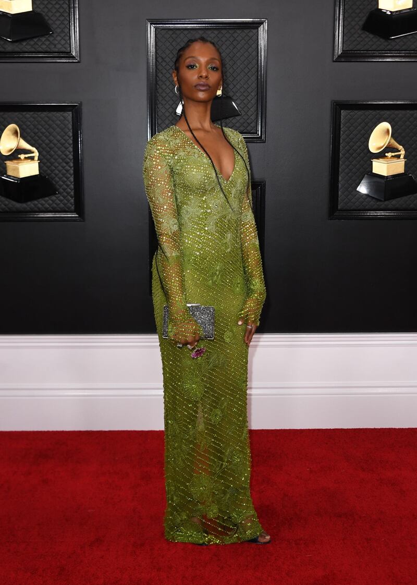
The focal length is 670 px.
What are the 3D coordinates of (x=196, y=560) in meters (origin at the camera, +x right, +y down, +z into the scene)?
(-0.05, 1.09, 2.71)

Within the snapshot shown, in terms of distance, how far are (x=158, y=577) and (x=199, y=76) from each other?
6.35ft

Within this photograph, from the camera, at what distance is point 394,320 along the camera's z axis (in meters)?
3.87

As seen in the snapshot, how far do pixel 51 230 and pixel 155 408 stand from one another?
1165 millimetres

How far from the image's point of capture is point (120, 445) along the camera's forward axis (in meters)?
3.71

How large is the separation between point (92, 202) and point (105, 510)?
1.61 m

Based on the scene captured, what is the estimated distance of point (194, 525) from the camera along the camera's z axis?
112 inches

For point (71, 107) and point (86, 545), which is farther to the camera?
point (71, 107)

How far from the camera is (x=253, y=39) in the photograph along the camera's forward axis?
348cm

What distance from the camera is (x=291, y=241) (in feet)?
12.3

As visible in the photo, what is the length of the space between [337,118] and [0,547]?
8.69 ft

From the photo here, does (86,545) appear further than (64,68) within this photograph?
No

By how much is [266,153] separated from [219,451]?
5.49 feet

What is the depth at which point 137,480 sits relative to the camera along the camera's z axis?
3.34m

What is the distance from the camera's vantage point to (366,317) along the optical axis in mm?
3857

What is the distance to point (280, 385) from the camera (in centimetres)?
388

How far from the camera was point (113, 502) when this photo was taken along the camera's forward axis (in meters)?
3.14

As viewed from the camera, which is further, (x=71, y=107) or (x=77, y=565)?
(x=71, y=107)

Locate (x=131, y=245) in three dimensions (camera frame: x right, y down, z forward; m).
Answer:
(-0.43, -0.26, 3.71)

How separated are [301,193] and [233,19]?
97 cm

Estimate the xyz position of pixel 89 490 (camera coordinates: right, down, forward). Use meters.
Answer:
(-0.58, 0.96, 3.25)
